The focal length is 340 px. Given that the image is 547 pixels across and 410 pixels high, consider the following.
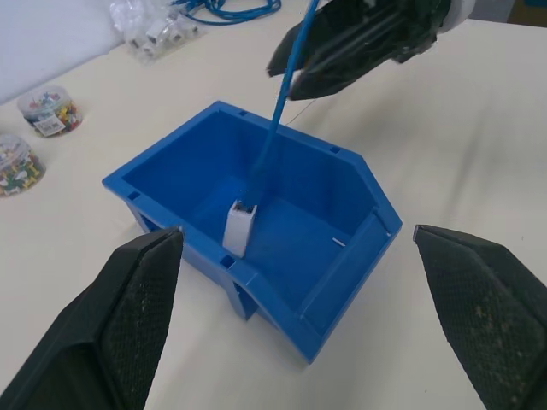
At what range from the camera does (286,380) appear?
0.21m

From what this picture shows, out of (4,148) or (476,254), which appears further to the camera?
(4,148)

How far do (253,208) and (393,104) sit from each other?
0.24 metres

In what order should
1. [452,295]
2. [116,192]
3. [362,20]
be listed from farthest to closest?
[116,192] > [362,20] > [452,295]

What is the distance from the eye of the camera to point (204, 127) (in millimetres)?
280

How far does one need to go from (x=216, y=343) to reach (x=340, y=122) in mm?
278

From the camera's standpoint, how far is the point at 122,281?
67mm

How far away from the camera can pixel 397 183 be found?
1.057 ft

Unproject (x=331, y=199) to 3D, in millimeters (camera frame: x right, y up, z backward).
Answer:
(43, 5, -256)

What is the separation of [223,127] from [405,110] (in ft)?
0.76

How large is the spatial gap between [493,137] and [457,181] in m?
0.09

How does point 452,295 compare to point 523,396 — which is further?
point 452,295

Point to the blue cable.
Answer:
(278, 112)

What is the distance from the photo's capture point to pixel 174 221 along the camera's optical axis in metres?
0.21

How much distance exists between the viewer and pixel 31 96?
17.95 inches

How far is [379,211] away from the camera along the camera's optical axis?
0.705 feet

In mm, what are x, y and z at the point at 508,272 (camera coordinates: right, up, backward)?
(48, -13, -68)

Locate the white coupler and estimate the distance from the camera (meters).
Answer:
(240,225), 0.268 meters

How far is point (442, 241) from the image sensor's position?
0.287ft
